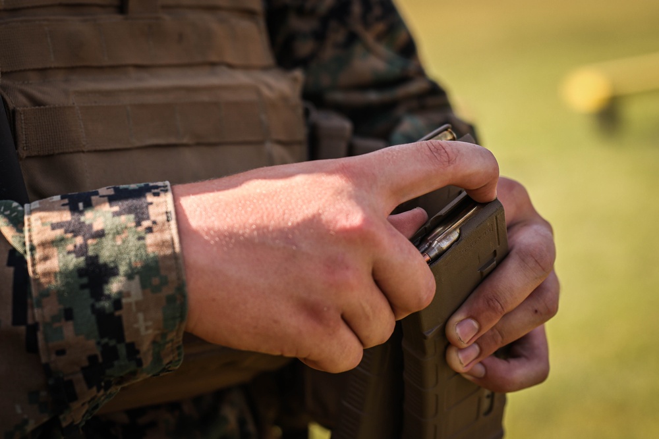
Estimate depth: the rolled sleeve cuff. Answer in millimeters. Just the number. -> 464
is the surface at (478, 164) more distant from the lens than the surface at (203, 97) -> no
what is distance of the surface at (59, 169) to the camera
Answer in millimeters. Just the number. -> 591
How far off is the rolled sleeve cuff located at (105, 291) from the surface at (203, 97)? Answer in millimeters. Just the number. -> 233
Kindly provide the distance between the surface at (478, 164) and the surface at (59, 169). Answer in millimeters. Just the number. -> 263
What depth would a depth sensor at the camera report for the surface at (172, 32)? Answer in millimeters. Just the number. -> 666
